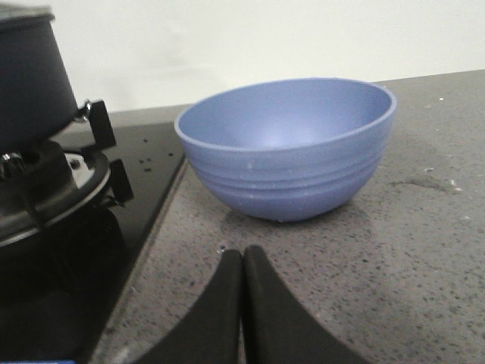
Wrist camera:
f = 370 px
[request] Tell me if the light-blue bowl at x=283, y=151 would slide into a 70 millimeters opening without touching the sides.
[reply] no
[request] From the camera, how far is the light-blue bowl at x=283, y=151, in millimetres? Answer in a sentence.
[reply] Its depth is about 194 millimeters.
